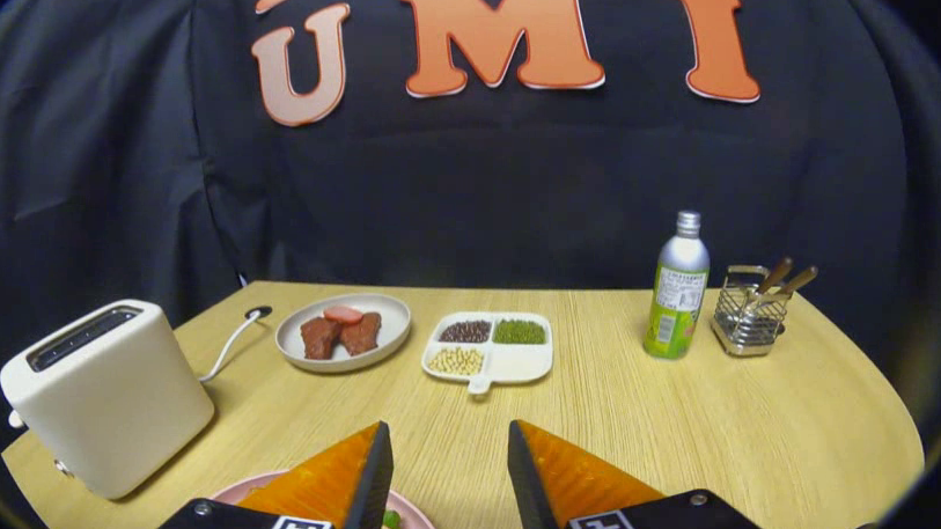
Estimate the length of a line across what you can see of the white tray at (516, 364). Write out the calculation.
Real span ≈ 15.4 cm
Edge pixels: (424, 353), (553, 353)
Span in pixels = 553 - 424 = 129 px
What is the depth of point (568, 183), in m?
0.652
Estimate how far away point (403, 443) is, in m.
0.316
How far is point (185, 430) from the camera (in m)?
0.290
